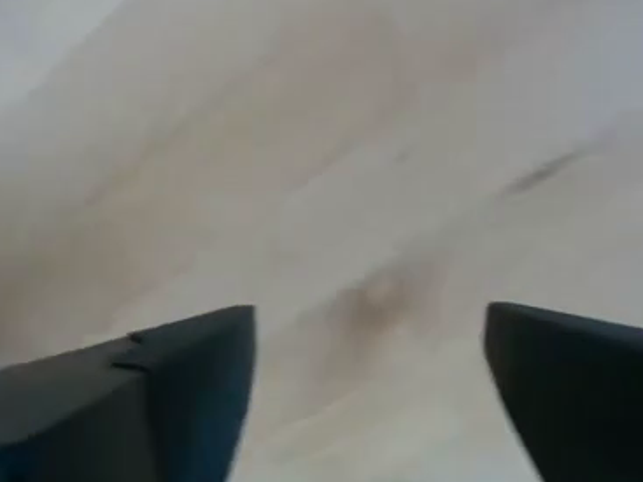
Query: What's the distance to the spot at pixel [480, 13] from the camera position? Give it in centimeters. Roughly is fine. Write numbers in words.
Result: Twenty centimetres
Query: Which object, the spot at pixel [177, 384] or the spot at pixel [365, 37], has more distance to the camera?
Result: The spot at pixel [365, 37]
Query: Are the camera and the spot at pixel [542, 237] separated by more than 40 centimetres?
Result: Nope
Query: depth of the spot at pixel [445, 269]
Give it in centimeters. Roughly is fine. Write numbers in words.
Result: Twenty-four centimetres
